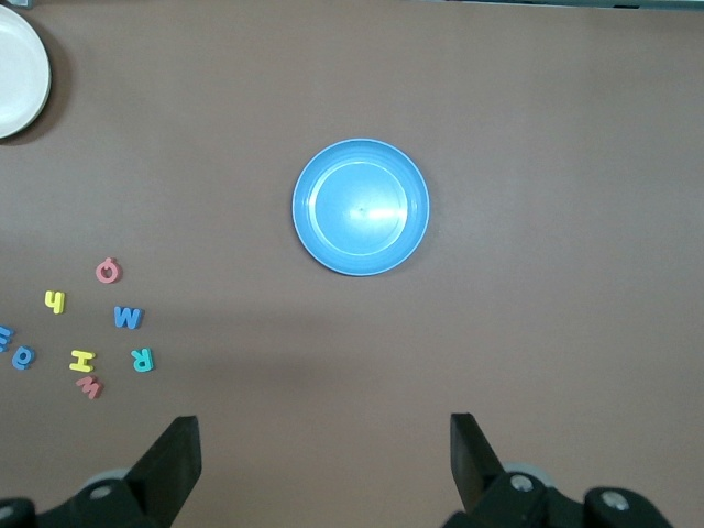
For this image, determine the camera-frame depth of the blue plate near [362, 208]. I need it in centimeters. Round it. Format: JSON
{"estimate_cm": 63}

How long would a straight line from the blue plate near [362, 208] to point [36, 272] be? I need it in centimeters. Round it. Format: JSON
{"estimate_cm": 51}

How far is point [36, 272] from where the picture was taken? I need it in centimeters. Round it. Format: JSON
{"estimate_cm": 65}

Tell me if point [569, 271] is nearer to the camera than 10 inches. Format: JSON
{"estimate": false}

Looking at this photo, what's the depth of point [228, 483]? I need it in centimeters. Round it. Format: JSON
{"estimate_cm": 65}

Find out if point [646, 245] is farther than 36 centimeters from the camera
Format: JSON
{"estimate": true}

